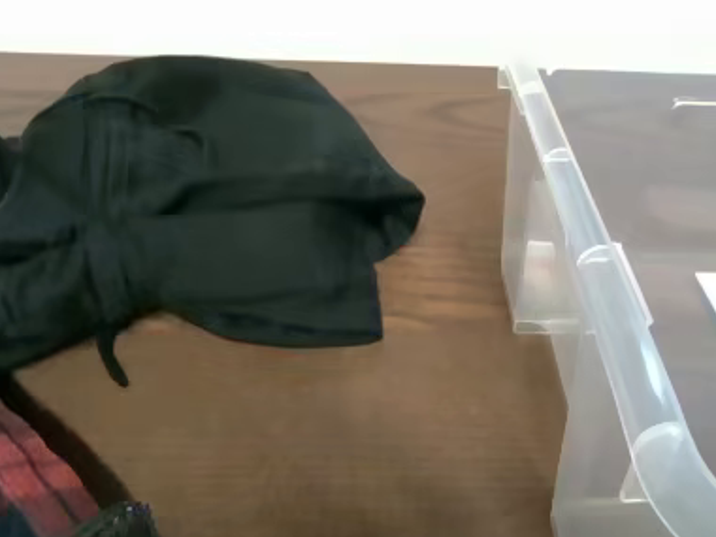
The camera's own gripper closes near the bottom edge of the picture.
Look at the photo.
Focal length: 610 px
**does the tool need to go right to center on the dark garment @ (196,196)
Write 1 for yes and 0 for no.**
0

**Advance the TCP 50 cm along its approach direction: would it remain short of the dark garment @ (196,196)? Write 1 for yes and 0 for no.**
0

